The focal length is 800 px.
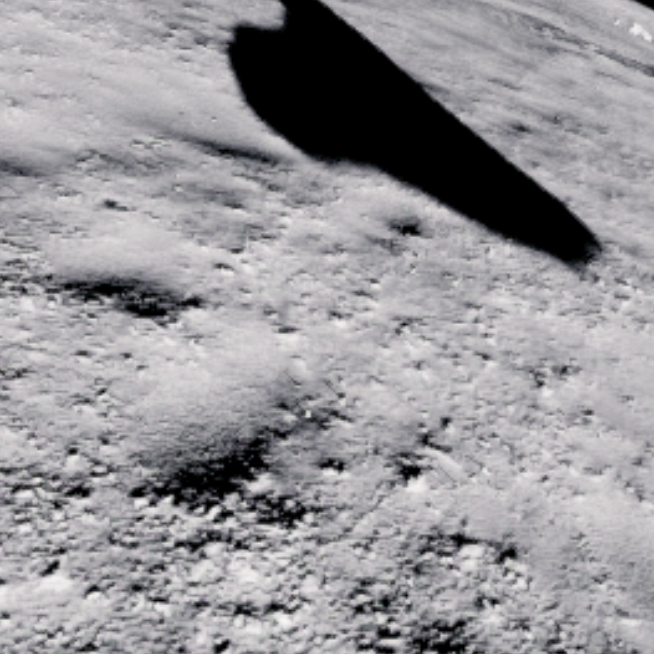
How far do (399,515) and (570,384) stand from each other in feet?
5.90

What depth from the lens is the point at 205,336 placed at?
373 cm

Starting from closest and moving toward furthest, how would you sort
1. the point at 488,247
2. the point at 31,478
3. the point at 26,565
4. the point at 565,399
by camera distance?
1. the point at 26,565
2. the point at 31,478
3. the point at 565,399
4. the point at 488,247

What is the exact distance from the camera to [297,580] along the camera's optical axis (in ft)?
9.54

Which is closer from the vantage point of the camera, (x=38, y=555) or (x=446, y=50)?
(x=38, y=555)

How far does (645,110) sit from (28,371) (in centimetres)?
1204

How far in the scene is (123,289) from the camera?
3.76m

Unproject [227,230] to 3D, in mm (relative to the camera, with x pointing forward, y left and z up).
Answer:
(4540, 567, 575)

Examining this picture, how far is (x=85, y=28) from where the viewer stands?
6108 mm

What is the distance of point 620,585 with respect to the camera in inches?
139

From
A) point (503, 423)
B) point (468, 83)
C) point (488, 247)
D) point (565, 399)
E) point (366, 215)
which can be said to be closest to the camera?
point (503, 423)

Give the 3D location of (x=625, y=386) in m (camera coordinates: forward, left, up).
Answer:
(4.90, -1.81, -0.33)

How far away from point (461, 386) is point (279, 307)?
3.39ft

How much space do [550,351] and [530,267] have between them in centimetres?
107

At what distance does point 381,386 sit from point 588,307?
232 cm

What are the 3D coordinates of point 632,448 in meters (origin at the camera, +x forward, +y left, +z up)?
(4.39, -1.65, -0.63)

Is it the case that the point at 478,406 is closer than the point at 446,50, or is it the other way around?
the point at 478,406

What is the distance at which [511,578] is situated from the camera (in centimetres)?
331

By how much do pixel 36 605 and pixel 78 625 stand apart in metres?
0.14

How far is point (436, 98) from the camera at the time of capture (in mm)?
8567

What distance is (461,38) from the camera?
39.5 feet

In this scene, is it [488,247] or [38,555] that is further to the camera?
[488,247]

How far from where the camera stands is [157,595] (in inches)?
105
